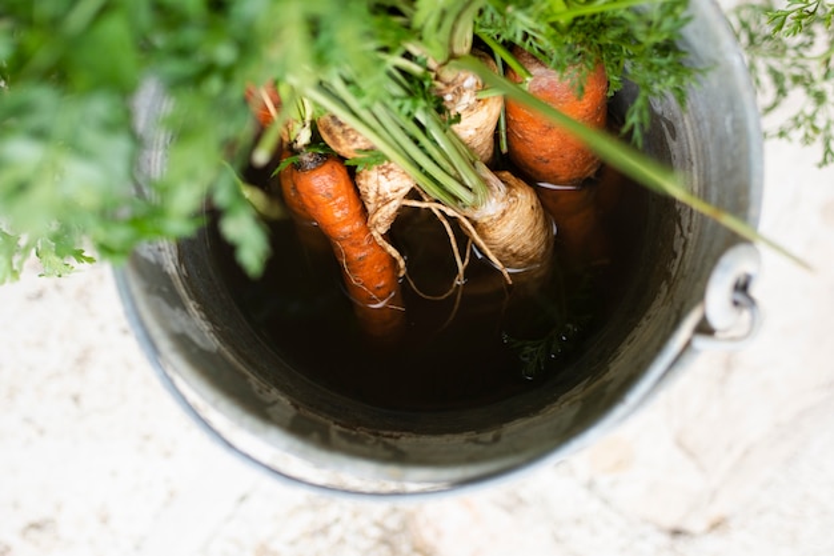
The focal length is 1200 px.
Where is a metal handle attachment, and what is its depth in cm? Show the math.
Location: (730, 300)
Edges: (720, 348), (744, 243)
Apparent span = sqrt((744 - 720)**2 + (348 - 243)**2) = 108 px
Actual span ~ 3.8 cm
Distance = focal length * actual span / apparent span = 1200 * 3.8 / 108 = 42.2 cm
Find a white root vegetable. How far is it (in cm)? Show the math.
Location: (371, 182)
Edges: (332, 115), (404, 274)
Apparent span = sqrt((404 - 332)**2 + (274 - 115)**2) = 175 px
Actual span ~ 7.5 cm
Distance = focal length * actual span / apparent span = 1200 * 7.5 / 175 = 51.4 cm
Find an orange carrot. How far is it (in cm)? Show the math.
Location: (562, 154)
Edges: (538, 60), (581, 266)
Apparent span = sqrt((581 - 538)**2 + (266 - 60)**2) = 210 px
Actual span ~ 9.9 cm
Distance = focal length * actual span / apparent span = 1200 * 9.9 / 210 = 56.6 cm
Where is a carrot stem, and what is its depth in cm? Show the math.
Location: (624, 158)
Edges: (458, 59), (808, 267)
Apparent span = sqrt((808 - 458)**2 + (267 - 59)**2) = 407 px
Actual span ~ 13.5 cm
Distance = focal length * actual span / apparent span = 1200 * 13.5 / 407 = 39.8 cm
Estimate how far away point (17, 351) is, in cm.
64.0
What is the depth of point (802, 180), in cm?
63.7
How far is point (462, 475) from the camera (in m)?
0.450
